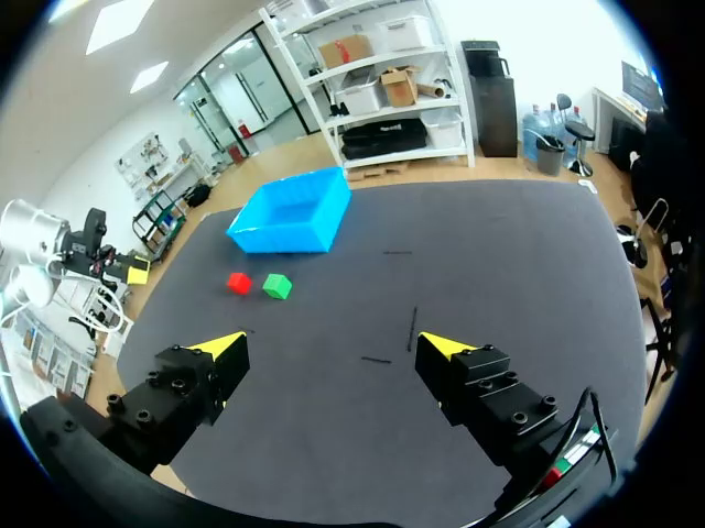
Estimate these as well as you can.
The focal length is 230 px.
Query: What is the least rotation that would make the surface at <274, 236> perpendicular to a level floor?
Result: about 1 deg
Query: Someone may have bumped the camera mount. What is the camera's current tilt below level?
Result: about 47 deg
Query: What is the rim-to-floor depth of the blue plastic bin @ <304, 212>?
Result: about 7 cm
